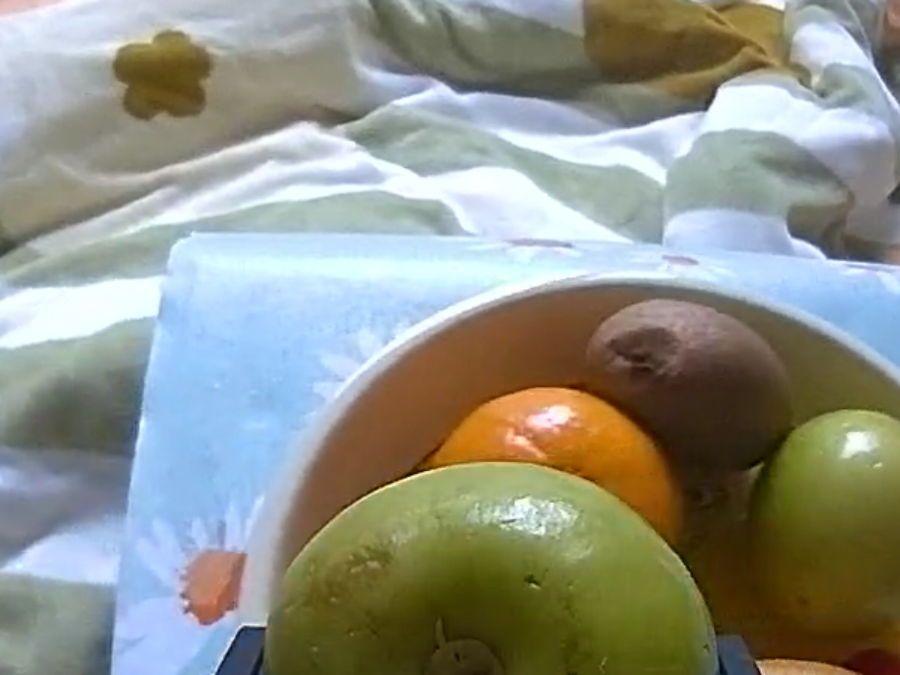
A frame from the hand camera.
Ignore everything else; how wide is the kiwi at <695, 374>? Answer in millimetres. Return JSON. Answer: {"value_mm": 48}
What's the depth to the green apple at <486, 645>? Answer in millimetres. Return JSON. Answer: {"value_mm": 87}
